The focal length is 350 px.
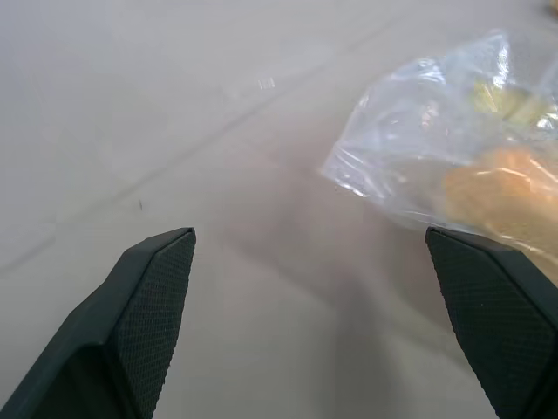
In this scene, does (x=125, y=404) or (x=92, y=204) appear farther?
(x=92, y=204)

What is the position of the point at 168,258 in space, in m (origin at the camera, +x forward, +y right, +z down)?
(0.081, -0.026, 0.011)

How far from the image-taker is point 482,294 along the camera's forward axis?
0.246 feet

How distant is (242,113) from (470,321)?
0.150 metres

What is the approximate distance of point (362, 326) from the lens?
0.117 m

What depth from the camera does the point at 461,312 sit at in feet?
0.271

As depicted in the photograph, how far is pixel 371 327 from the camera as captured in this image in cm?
11.6

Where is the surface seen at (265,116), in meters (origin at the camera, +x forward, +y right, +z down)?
(0.189, -0.009, -0.053)

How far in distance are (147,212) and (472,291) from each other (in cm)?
11.8

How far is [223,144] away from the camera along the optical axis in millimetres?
173

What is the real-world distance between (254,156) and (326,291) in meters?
0.076

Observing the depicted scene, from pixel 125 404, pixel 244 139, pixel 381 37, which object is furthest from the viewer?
pixel 381 37

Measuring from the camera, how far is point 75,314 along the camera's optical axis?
0.061 m

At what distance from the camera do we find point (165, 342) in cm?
7.6

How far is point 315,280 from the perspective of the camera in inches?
4.93

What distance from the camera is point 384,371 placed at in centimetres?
10.7

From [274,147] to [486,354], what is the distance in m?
0.126

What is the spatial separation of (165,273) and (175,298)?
0.42 inches

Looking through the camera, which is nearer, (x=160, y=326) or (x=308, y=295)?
(x=160, y=326)

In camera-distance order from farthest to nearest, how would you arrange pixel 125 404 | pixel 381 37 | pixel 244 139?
pixel 381 37
pixel 244 139
pixel 125 404

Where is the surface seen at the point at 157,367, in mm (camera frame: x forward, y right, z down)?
(71, -26, 32)

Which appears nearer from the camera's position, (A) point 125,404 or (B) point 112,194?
(A) point 125,404

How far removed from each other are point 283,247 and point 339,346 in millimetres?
41
